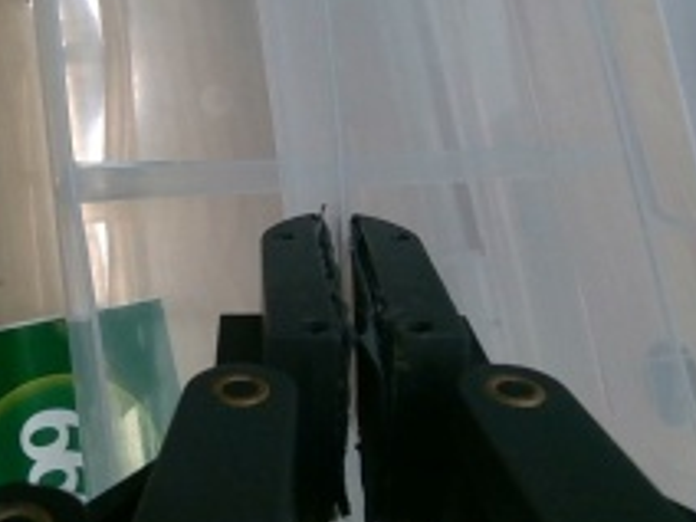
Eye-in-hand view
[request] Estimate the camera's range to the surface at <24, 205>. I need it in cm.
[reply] approximately 26.4 cm
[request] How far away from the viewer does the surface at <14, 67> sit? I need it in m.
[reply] approximately 0.272 m
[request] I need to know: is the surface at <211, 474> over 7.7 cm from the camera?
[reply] no
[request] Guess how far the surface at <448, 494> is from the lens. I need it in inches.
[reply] approximately 3.2 in
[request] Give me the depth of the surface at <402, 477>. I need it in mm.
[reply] approximately 83 mm
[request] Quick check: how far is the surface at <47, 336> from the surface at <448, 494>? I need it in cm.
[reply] approximately 13.9 cm
